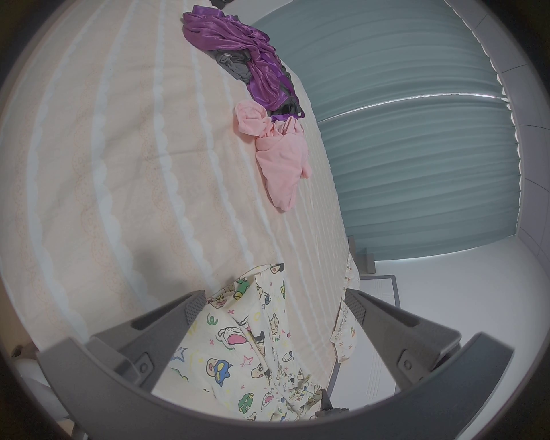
[request] Between point (386, 253) and point (363, 134), which is nearer the lens?
[reply] point (363, 134)
[request] Between point (191, 156) and point (162, 257), which is nearer the lens?
[reply] point (162, 257)
[request] Between point (227, 263) and point (176, 214), which is nearer the lens?
[reply] point (176, 214)
[request] More than 1100 millimetres between the camera and point (318, 312)? Write 1 for yes and 0 for no.
[reply] 0
[request] I need the actual distance from point (176, 214) to point (363, 134), not the on-screen one. I need it in millimetres. Number only.
[reply] 1555
[request] Distance from point (227, 263) to point (318, 312) in millimetres? Number only.
[reply] 460
